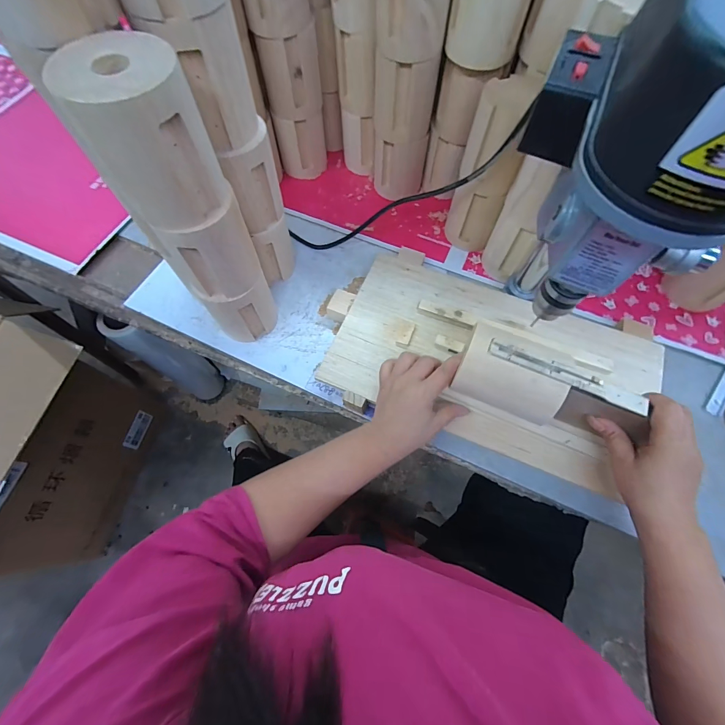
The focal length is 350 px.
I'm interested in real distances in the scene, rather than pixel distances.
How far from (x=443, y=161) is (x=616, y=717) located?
606 millimetres

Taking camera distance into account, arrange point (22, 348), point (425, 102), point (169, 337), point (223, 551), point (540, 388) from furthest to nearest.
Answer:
1. point (22, 348)
2. point (169, 337)
3. point (425, 102)
4. point (540, 388)
5. point (223, 551)

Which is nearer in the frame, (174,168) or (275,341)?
(174,168)

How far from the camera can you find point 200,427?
3.727ft

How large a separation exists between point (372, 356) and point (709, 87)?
337 mm

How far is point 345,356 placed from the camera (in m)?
0.432

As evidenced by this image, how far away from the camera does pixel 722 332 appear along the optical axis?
47.8cm

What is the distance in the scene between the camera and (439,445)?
0.415m

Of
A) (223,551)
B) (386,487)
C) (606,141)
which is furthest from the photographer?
(386,487)

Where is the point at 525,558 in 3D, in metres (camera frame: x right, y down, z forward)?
(0.226, 0.272, 0.480)

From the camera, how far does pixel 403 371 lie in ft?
1.245

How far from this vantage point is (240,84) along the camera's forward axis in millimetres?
315

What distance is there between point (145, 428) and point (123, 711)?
106.6cm

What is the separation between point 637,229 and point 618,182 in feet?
0.084

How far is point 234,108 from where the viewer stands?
0.315m

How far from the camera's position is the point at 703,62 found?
0.134 m

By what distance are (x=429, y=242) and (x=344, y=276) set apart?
0.488 feet

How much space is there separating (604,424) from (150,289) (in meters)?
0.600

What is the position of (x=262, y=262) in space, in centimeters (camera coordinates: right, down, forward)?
(-13.7, -13.7, 47.4)

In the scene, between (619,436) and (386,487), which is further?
(386,487)

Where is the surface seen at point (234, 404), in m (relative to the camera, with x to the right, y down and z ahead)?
(-0.426, 0.140, 1.152)

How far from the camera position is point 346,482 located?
32.9 cm

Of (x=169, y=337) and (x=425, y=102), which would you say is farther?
(x=169, y=337)
